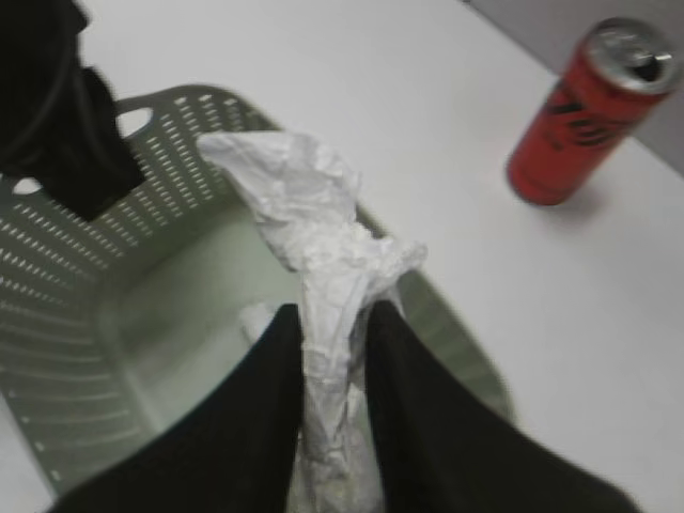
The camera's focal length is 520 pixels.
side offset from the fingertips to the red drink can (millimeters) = 151 to the right
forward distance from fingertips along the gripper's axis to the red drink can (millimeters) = 218
